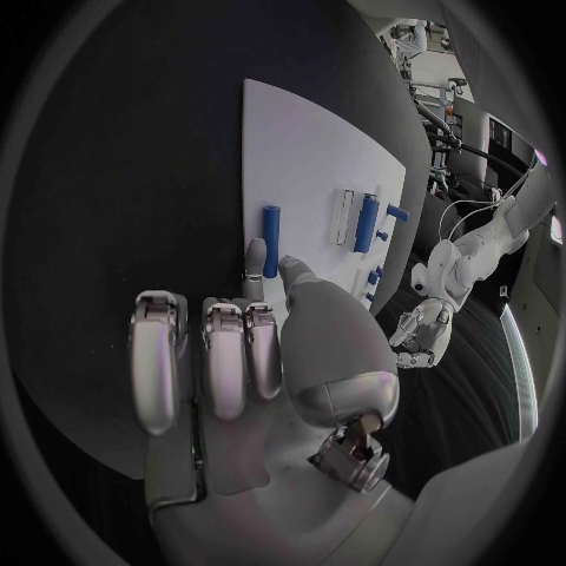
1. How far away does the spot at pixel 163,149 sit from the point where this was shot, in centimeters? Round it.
7
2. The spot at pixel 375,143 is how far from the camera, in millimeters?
173
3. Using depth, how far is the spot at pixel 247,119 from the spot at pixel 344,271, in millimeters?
216
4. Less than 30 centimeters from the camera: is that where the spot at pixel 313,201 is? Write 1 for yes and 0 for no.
1
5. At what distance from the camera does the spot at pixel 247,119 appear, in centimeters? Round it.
9
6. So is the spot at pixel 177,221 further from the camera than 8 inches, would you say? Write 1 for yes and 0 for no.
0
